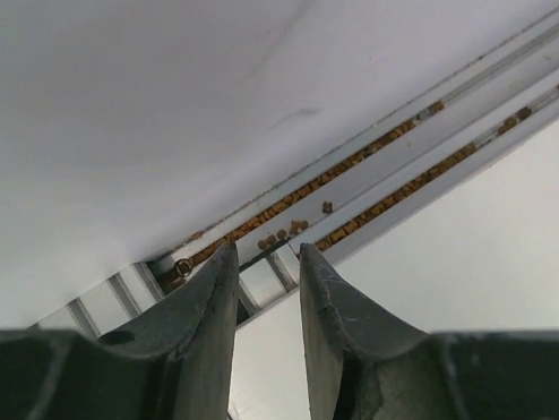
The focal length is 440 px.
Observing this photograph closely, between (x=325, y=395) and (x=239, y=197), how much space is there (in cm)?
23.6

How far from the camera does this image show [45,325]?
28.5cm

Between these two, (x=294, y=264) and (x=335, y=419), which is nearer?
(x=335, y=419)

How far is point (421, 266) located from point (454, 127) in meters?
0.123

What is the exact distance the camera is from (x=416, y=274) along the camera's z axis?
29.3cm

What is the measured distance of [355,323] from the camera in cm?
8.2

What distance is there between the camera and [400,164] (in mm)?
341

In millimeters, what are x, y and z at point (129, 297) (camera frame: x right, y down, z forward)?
(-99, 57, 290)

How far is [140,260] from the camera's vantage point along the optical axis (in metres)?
0.303

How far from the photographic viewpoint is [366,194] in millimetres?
318

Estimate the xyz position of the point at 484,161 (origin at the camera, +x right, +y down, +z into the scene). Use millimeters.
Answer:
(145, -34, 310)

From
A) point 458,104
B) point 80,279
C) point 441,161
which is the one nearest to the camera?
point 80,279

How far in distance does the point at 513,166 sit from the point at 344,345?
0.283m

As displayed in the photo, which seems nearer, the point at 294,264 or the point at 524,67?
the point at 294,264

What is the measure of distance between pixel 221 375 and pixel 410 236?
221 mm

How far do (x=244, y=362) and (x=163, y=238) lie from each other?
95mm

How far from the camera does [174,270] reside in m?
0.331

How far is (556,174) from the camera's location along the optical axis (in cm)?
30.2

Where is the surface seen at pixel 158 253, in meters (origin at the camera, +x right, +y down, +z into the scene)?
(-0.086, 0.031, 0.316)

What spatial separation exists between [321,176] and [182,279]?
132 millimetres

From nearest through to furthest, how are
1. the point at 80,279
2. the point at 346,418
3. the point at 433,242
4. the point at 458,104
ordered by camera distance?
the point at 346,418 < the point at 80,279 < the point at 433,242 < the point at 458,104

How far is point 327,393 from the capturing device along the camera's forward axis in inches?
2.97

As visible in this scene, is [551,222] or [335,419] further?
[551,222]
